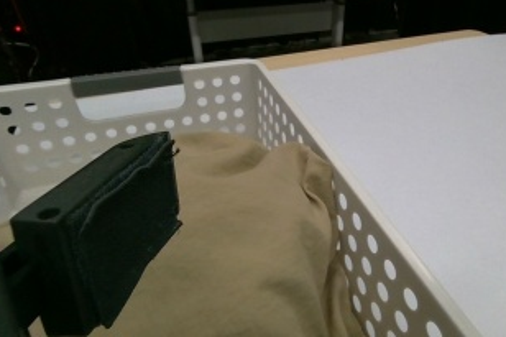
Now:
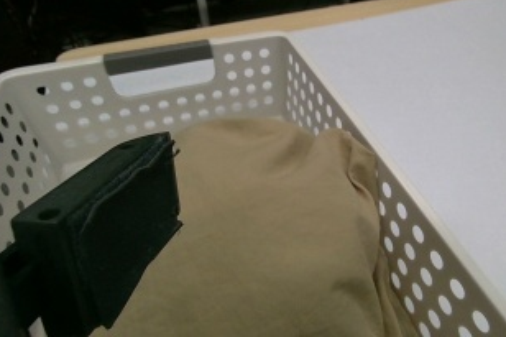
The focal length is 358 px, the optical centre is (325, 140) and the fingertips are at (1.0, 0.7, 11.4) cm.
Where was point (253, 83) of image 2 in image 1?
[224, 109]
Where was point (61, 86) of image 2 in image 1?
[25, 107]
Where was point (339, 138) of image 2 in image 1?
[296, 152]
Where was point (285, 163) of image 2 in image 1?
[233, 171]
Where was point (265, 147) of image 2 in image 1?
[218, 156]
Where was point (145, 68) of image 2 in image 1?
[113, 91]
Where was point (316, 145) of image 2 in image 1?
[269, 155]
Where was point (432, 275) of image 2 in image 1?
[388, 288]
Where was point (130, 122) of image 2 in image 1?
[96, 146]
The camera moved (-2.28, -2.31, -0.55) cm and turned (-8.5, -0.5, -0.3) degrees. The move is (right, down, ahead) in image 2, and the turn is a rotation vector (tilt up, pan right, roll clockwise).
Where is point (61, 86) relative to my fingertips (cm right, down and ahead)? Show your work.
In image 1: (25, 107)
Lens distortion: small
Without the rotation = (25, 107) rotated by (8.5, 0.5, 0.3) degrees = (23, 51)
Shift in x = 23 - 61 = -38 px
Pixels from centre = 23 - 325 = -302 px
Depth = (focal length * move right - pixels from centre * move ahead) / shift = (358 * (-2.28) - (-302) * (-0.55)) / (-38) = (-816.24 - 166.1) / (-38) = -982.34 / (-38) = 25.9 cm
Right of the camera ≈ -19.4 cm
Down from the camera ≈ -3.9 cm
Offset = (right, down, depth) - fingertips = (-19.4, -3.9, 25.9) - (1.0, 0.7, 11.4) = (-20.4, -4.6, 14.5) cm
Would the fingertips close on that exact spot? no
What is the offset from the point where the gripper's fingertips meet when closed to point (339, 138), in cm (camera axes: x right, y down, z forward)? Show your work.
In image 1: (296, 152)
Lens distortion: small
Without the rotation = (296, 152) rotated by (8.5, 0.5, 0.3) degrees = (299, 99)
Shift in x = 299 - 339 = -40 px
Pixels from centre = 299 - 325 = -26 px
Depth = (focal length * move right - pixels from centre * move ahead) / shift = (358 * (-2.28) - (-26) * (-0.55)) / (-40) = (-816.24 - 14.3) / (-40) = -830.54 / (-40) = 20.8 cm
Right of the camera = (x - centre x) * depth / focal length = (339 - 325) * 20.8 / 358 = 0.8 cm
Down from the camera = (y - centre y) * depth / focal length = (138 - 140) * 20.8 / 358 = -0.1 cm
Offset = (right, down, depth) - fingertips = (0.8, -0.1, 20.8) - (1.0, 0.7, 11.4) = (-0.2, -0.8, 9.4) cm
Would the fingertips close on that exact spot? no
